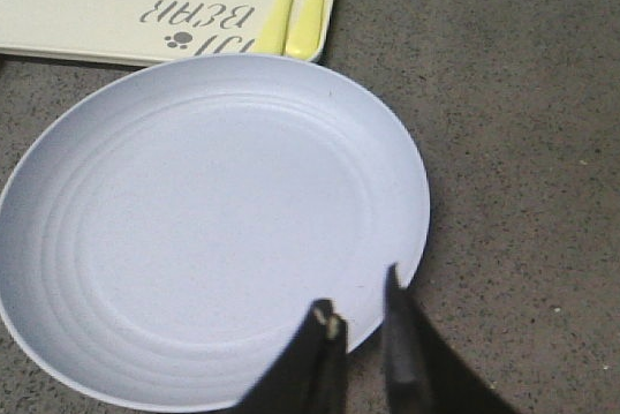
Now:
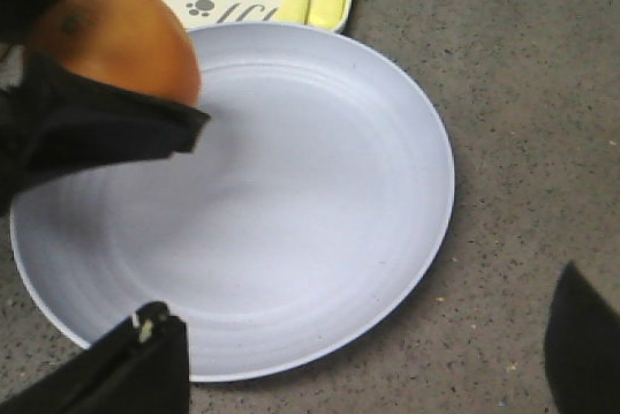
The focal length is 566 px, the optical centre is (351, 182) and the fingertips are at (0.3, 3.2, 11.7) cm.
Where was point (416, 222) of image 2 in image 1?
[393, 246]
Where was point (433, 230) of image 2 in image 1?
[410, 253]
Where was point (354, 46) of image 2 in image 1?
[330, 75]
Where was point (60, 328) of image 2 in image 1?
[39, 363]
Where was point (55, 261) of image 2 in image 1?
[35, 297]
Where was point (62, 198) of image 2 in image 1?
[41, 233]
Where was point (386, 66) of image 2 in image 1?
[362, 94]
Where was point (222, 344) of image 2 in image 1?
[204, 373]
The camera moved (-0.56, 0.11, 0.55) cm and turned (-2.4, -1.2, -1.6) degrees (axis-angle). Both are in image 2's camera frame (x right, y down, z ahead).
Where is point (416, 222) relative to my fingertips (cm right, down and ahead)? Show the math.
In image 1: (393, 246)
Lens distortion: small, but the point shifts too little to triangulate reliably
Depth by eye ≈ 29.9 cm
Right of the camera = (x - centre x) · depth / focal length = (416 - 351) · 29.9 / 566 = 3.4 cm
Down from the camera = (y - centre y) · depth / focal length = (222 - 182) · 29.9 / 566 = 2.1 cm
Offset = (right, down, depth) - fingertips = (3.4, 2.1, 29.9) - (0.3, 3.2, 11.7) = (3.1, -1.1, 18.2) cm
Between the fingers? no
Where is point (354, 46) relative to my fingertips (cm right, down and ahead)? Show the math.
In image 1: (330, 75)
Lens distortion: small, but the point shifts too little to triangulate reliably
Depth by eye ≈ 35.4 cm
Right of the camera = (x - centre x) · depth / focal length = (354 - 351) · 35.4 / 566 = 0.2 cm
Down from the camera = (y - centre y) · depth / focal length = (46 - 182) · 35.4 / 566 = -8.5 cm
Offset = (right, down, depth) - fingertips = (0.2, -8.5, 35.4) - (0.3, 3.2, 11.7) = (-0.1, -11.7, 23.7) cm
Between the fingers? no
